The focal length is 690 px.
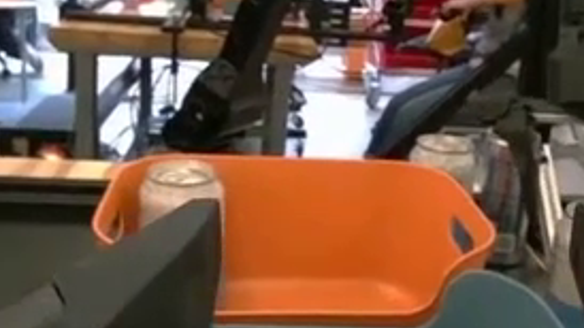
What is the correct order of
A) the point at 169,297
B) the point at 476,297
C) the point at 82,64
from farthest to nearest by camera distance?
the point at 82,64, the point at 476,297, the point at 169,297

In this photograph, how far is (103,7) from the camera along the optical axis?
91.99 inches

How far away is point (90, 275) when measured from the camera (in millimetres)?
78

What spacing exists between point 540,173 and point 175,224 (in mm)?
717

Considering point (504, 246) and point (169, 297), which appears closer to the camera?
point (169, 297)

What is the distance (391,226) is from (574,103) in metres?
0.21

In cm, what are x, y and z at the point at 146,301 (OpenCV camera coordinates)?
(-1.6, 1.5, 7.8)

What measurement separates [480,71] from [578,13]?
9.64 inches

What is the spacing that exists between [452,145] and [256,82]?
0.22m

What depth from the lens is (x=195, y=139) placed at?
750 mm

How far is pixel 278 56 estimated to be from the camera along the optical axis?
2.12m

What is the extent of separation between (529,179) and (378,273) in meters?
0.18

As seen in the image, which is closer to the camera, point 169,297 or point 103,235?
point 169,297

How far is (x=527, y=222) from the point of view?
2.409ft

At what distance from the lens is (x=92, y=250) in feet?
2.30

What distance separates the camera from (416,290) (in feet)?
2.01

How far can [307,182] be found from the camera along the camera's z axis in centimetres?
61.8

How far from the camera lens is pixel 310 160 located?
0.61 meters

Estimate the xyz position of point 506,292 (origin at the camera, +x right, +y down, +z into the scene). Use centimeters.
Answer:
(13.2, 7.9, 42.3)

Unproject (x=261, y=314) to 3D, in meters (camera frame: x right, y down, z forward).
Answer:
(-0.019, 0.096, 0.456)

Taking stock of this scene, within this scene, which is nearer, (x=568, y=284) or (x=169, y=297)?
(x=169, y=297)

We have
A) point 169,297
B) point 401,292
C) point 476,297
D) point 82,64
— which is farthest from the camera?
point 82,64

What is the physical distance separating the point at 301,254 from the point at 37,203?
337mm
